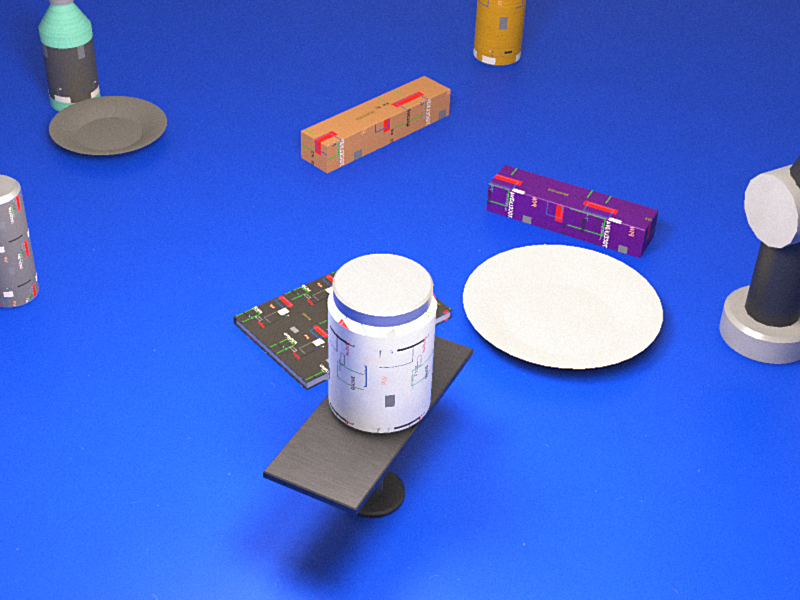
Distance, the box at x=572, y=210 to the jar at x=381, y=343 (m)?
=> The segment joining the box at x=572, y=210 and the jar at x=381, y=343 has a length of 0.52 meters.
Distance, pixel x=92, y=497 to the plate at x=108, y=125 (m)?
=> The segment joining pixel x=92, y=497 and the plate at x=108, y=125 has a length of 0.63 meters.
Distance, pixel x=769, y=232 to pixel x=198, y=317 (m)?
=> The segment joining pixel x=769, y=232 and pixel x=198, y=317 has a length of 0.57 meters.
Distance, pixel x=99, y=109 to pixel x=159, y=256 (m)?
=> The segment joining pixel x=99, y=109 and pixel x=159, y=256 has a length of 0.32 meters.
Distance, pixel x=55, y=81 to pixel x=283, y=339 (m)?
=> The segment joining pixel x=55, y=81 and pixel x=283, y=339 has a length of 0.56 meters.
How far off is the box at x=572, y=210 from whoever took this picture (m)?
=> The z-distance from the camera to the box at x=572, y=210 is 1.42 meters.
